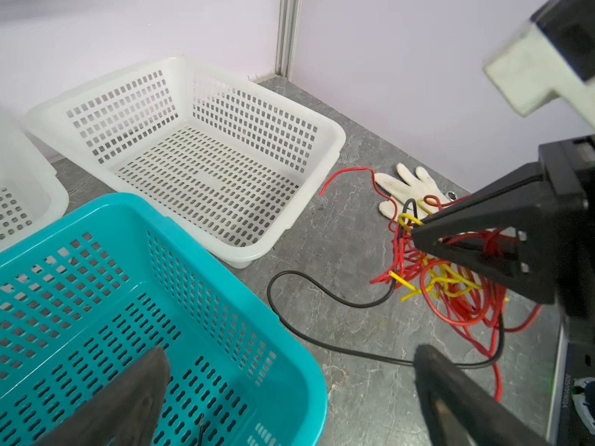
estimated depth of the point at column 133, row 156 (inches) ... 16.0
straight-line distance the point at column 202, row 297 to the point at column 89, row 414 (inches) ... 6.9
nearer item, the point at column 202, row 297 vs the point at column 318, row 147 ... point at column 202, row 297
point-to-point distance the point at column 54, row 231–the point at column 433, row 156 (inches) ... 25.9
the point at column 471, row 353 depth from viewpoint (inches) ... 12.8
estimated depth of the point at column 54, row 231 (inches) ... 8.0
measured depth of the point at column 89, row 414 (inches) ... 2.4
